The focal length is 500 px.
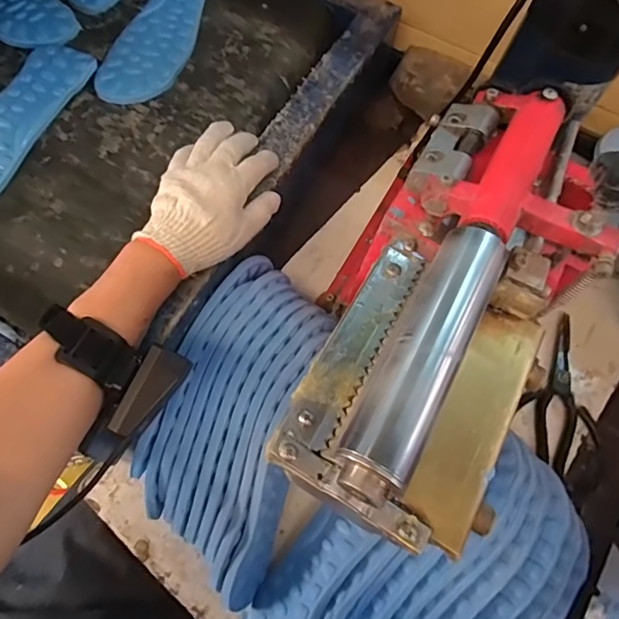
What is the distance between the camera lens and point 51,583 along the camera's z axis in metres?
0.440

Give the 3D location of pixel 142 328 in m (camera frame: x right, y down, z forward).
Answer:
(-0.130, 0.014, 0.381)

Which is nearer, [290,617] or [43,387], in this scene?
[43,387]

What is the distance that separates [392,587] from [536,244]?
11.44 inches

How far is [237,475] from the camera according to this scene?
0.427m

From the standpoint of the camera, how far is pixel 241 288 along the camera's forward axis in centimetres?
47.6

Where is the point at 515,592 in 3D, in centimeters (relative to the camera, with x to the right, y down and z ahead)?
(16.7, 23.1, 43.7)

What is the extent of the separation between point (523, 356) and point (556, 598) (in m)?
0.252

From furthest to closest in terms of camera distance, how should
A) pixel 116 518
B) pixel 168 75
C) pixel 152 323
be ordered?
pixel 168 75 > pixel 116 518 > pixel 152 323

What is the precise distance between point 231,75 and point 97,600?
1.725 feet

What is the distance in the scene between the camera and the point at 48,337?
342mm

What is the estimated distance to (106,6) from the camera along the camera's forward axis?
1.829 ft

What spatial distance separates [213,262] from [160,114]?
0.660 feet

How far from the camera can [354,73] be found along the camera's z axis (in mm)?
542

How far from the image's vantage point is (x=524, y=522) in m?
0.446

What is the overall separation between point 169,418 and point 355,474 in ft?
0.770

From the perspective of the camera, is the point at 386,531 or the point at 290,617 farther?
the point at 290,617

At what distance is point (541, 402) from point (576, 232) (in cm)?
27.0

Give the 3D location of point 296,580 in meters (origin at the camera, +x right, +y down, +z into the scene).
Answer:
(-0.012, 0.222, 0.427)

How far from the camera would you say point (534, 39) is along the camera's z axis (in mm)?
401

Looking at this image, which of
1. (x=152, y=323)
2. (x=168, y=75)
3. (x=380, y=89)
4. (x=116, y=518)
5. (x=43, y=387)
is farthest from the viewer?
(x=380, y=89)

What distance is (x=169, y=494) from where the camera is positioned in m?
0.417

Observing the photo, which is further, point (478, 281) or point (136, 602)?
point (136, 602)
